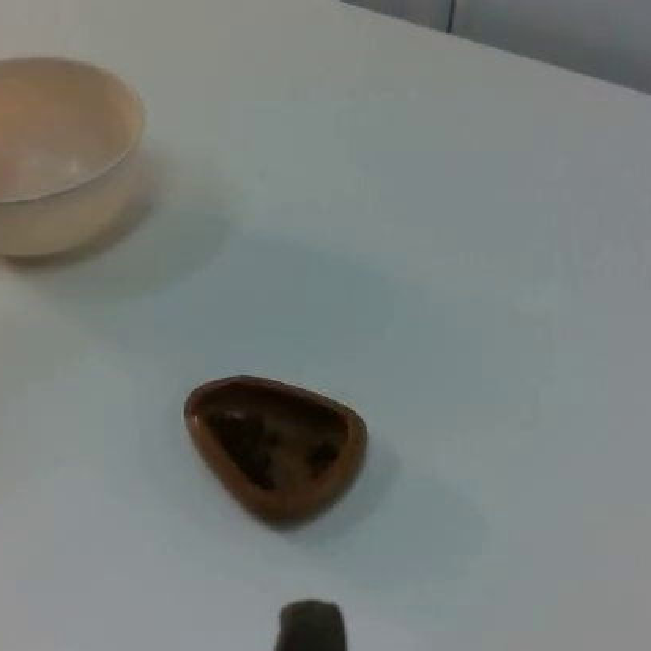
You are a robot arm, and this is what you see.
Am I right that the cup is wider than 20 centimetres? Return JSON. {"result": false}
Between the cup at x=275, y=446 and the bowl at x=21, y=150, what's the distance? (in centimetres) Return JSON. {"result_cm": 28.7}
